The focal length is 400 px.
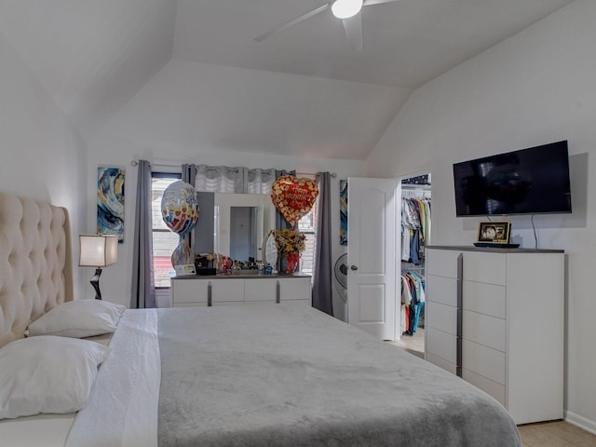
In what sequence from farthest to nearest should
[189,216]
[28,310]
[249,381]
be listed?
1. [189,216]
2. [28,310]
3. [249,381]

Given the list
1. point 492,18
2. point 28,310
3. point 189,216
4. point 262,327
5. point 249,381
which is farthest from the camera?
point 189,216

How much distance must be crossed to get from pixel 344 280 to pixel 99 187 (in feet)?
10.4

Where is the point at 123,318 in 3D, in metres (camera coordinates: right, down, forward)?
(-1.15, 0.63, 2.62)

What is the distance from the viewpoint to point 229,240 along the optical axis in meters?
4.82

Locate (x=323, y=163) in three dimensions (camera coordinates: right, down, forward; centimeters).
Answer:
(34, -81, 534)

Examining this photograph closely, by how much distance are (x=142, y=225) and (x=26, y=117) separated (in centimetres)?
232

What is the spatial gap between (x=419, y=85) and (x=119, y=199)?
3.62 metres

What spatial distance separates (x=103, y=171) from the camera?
4.43 meters

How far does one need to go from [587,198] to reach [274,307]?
91.8 inches

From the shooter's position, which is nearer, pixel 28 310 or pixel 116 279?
pixel 28 310

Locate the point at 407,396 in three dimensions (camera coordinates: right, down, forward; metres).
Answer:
(0.40, 0.64, 1.47)

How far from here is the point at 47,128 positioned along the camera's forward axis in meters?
2.65

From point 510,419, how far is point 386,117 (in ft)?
13.3

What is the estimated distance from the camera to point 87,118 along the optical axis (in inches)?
145

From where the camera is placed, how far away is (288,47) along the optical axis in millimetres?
3605

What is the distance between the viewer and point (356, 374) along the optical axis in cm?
167

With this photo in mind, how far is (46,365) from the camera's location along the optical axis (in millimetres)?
1366

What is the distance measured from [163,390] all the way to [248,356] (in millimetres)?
497

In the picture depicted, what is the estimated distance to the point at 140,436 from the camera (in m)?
1.16

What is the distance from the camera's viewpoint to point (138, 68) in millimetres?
3551

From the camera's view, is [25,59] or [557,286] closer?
[25,59]

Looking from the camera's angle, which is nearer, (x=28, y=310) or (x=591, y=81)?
(x=28, y=310)
